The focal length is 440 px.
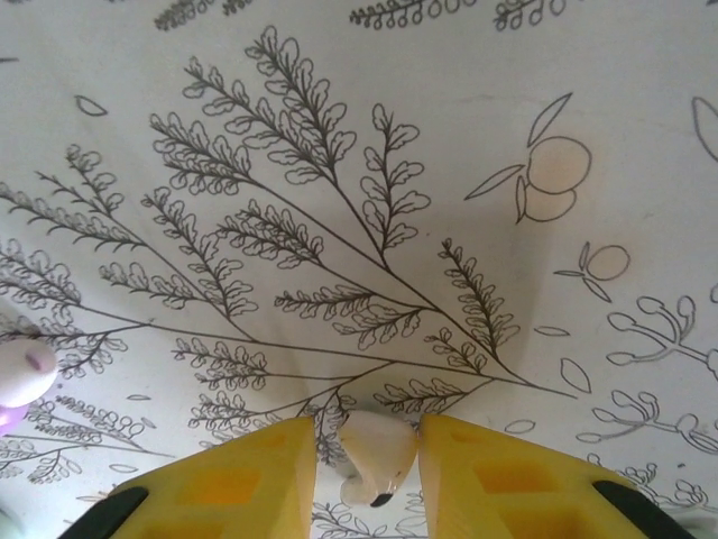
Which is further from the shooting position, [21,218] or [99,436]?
[99,436]

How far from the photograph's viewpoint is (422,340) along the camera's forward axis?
0.08 meters

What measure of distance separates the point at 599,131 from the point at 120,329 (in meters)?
0.09

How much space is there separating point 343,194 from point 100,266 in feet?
0.15

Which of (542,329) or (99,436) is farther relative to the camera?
(99,436)

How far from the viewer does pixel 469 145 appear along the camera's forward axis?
0.06m

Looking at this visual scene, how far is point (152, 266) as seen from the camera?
7.7 centimetres

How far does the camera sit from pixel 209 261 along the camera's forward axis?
7.5 cm

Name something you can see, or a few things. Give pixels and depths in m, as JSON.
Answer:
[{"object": "fern-print table", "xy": [337, 168], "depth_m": 0.066}, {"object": "whitish earbud", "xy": [378, 459], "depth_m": 0.088}]

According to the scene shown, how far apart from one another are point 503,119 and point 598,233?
2.5cm

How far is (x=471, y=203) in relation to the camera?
0.07m

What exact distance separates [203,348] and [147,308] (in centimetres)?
1.3

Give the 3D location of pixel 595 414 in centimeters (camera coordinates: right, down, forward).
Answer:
(4.9, 3.1, 9.2)

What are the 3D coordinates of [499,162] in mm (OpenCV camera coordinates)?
(20, -16, 65)

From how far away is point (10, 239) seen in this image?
0.07 metres

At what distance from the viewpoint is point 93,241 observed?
0.07m

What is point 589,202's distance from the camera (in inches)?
2.66
